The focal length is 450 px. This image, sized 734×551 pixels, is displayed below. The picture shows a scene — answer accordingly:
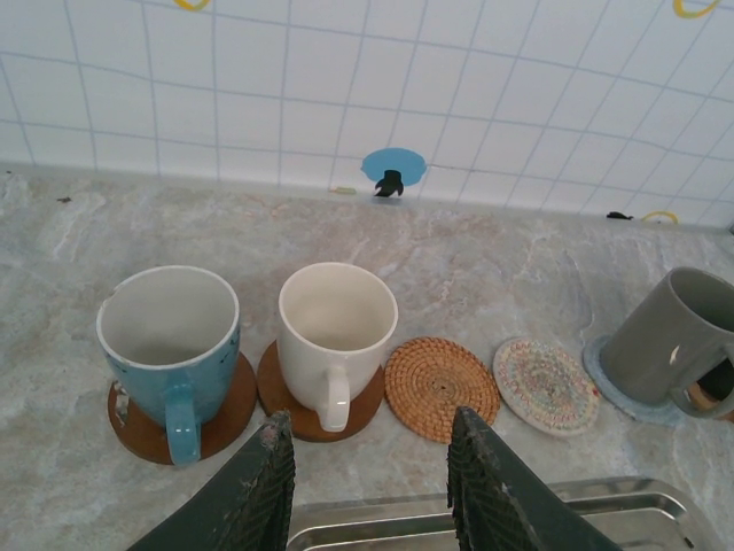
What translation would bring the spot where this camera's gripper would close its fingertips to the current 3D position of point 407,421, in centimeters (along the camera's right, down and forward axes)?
(3.4, 8.7, 27.9)

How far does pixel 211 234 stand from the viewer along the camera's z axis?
499 millimetres

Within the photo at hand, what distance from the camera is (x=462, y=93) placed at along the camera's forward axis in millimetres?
557

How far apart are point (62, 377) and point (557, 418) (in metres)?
0.419

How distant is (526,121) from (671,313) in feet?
1.061

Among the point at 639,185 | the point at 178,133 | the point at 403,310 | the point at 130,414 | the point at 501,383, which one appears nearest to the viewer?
the point at 130,414

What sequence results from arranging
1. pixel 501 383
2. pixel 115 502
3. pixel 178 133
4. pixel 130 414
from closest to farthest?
pixel 115 502, pixel 130 414, pixel 501 383, pixel 178 133

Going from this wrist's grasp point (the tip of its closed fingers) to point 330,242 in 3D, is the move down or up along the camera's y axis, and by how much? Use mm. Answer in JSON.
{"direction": "up", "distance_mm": 74}

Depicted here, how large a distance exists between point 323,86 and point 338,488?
43.2cm

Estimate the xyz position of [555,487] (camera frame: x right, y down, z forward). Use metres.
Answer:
(0.154, 0.169, 0.360)

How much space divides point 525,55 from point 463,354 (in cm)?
36.4

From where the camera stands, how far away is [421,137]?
592 mm

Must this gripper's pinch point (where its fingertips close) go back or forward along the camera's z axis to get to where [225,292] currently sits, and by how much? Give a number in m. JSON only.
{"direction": "forward", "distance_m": 0.203}

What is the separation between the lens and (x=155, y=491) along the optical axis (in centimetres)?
30.7

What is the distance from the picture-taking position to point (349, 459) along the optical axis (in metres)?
0.349

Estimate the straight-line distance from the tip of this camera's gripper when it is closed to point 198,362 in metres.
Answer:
0.188

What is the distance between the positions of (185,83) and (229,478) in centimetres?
54.1

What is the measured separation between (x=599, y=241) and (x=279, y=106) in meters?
0.473

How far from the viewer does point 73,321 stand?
1.277ft

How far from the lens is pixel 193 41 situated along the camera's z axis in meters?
0.480

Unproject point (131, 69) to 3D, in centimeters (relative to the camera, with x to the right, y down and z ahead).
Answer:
(-25.8, -22.9, 49.1)

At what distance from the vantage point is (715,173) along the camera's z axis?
0.692 m

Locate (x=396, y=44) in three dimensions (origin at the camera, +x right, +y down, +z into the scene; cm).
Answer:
(3.5, -26.4, 50.6)

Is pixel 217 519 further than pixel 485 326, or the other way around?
pixel 485 326

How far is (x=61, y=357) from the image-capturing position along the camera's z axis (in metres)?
0.364

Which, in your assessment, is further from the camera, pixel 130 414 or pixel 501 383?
pixel 501 383

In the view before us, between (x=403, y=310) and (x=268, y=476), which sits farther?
(x=403, y=310)
